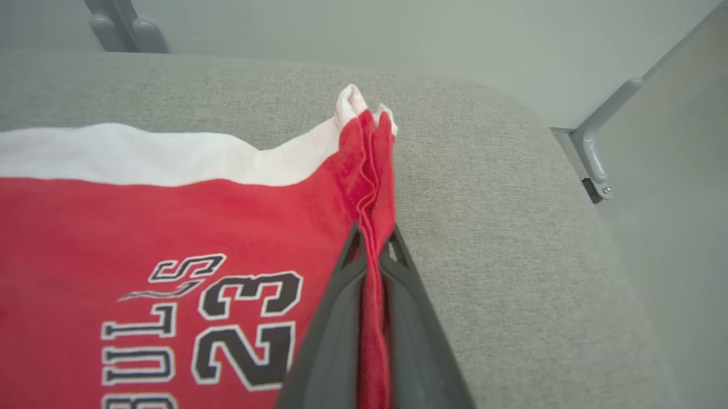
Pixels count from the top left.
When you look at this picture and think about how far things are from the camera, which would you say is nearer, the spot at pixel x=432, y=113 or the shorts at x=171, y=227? the shorts at x=171, y=227
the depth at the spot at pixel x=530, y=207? approximately 215 mm
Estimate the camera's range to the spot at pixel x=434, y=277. approximately 169 mm
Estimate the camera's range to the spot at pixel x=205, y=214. approximately 148 mm
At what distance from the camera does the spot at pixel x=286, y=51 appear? approximately 490 mm
